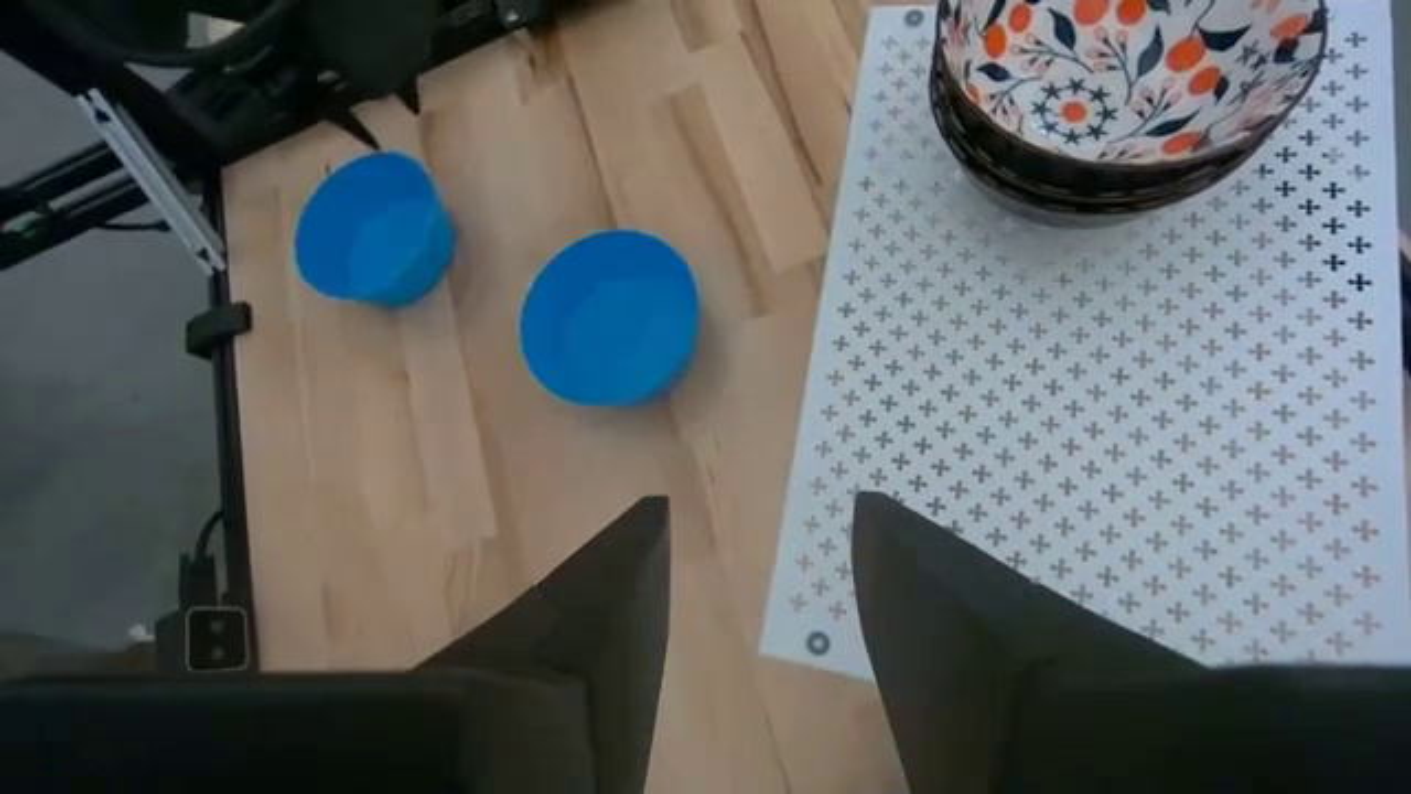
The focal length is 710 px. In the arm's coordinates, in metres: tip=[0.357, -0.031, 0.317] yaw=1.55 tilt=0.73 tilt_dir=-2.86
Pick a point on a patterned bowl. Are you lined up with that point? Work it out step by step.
Patterned bowl: pixel (1118, 87)
Spot straight below the gripper: (862, 611)
Offset right in the image ≈ 0.121 m
Offset up in the image ≈ 0.192 m
Image right, in the arm's axes = (cos(yaw), sin(yaw)) = (cos(1.55), sin(1.55)) = (0.021, 1.000)
Image up, in the arm's axes = (-sin(yaw), cos(yaw)) = (-1.000, 0.021)
Move = offset right × image right + offset up × image up = 0.121 × (0.021, 1.000) + 0.192 × (-1.000, 0.021) = (-0.189, 0.125) m
Goal = tip + move = (0.357, -0.031) + (-0.189, 0.125) = (0.168, 0.094) m
Distance to move = √((-0.189)² + 0.125²) = 0.227 m
Lined up (within 0.02 m)? 0.227 ≥ 0.02, so no
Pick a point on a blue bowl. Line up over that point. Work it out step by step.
Blue bowl: pixel (609, 316)
Spot straight below the gripper: (862, 611)
Offset right in the image ≈ -0.159 m
Offset up in the image ≈ 0.198 m
Image right, in the arm's axes = (cos(yaw), sin(yaw)) = (cos(1.55), sin(1.55)) = (0.021, 1.000)
Image up, in the arm's axes = (-sin(yaw), cos(yaw)) = (-1.000, 0.021)
Move = offset right × image right + offset up × image up = -0.159 × (0.021, 1.000) + 0.198 × (-1.000, 0.021) = (-0.201, -0.155) m
Goal = tip + move = (0.357, -0.031) + (-0.201, -0.155) = (0.156, -0.186) m
Distance to move = √((-0.201)² + (-0.155)²) = 0.254 m
Lined up to begin with (within 0.02 m)? 0.254 ≥ 0.02, so no
